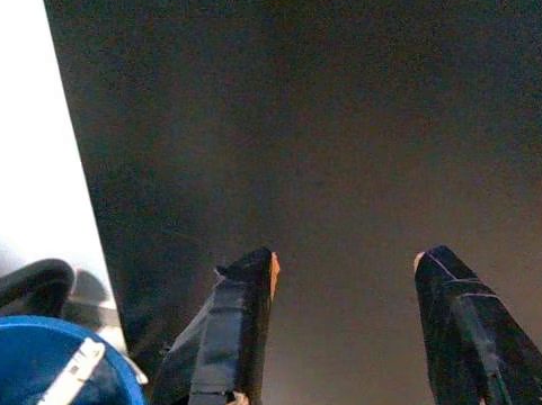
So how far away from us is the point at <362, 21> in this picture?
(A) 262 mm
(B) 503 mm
A
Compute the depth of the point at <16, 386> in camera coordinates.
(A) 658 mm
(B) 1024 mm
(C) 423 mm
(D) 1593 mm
A
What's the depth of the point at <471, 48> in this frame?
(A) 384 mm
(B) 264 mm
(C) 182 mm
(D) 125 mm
B
